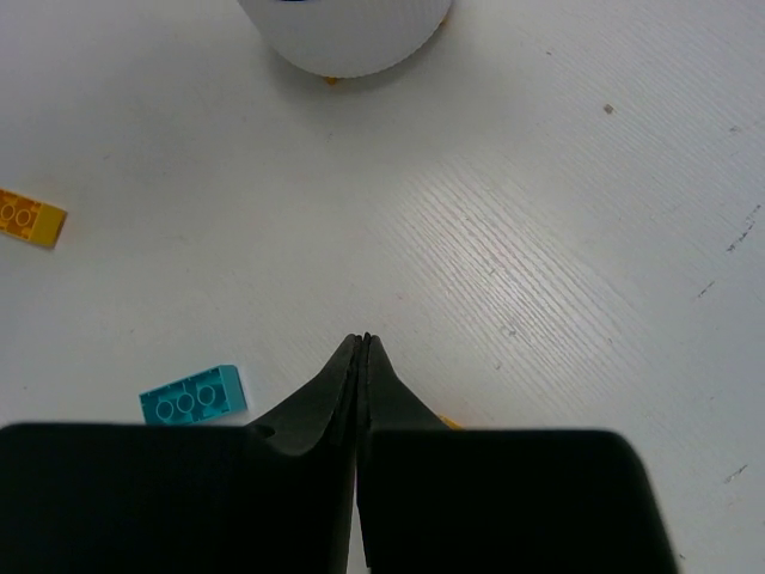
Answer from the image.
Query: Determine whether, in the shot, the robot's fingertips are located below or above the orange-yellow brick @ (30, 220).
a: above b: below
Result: b
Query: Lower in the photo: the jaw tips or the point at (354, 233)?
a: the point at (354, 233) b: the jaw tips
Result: b
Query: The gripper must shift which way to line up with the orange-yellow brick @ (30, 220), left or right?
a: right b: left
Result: b
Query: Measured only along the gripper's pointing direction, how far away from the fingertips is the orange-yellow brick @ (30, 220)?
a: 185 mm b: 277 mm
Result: a
